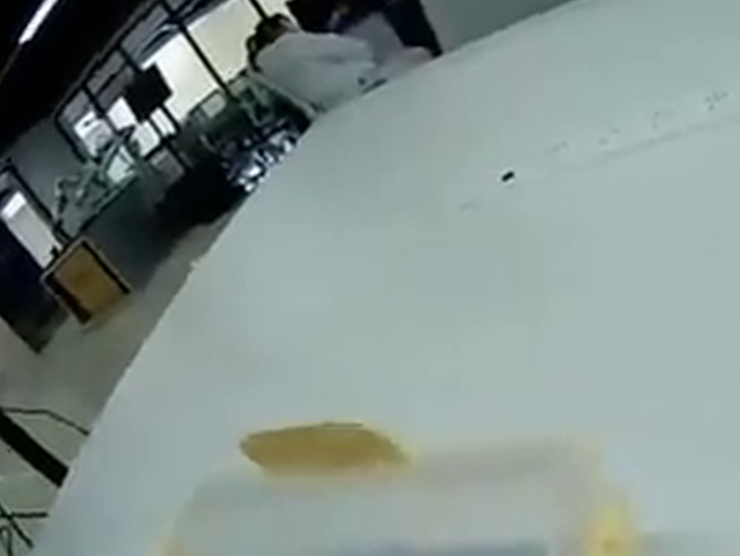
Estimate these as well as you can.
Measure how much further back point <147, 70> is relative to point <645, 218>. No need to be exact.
Approximately 3634 mm
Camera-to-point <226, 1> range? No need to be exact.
Approximately 4897 mm
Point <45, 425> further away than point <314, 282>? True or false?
True
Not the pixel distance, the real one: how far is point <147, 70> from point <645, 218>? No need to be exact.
Approximately 4361 mm
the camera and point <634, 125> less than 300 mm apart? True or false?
False
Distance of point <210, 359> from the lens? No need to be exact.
Approximately 514 mm
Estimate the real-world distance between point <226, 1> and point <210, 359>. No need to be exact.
Approximately 5280 mm
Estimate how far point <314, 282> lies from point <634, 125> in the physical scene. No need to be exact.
Approximately 290 mm
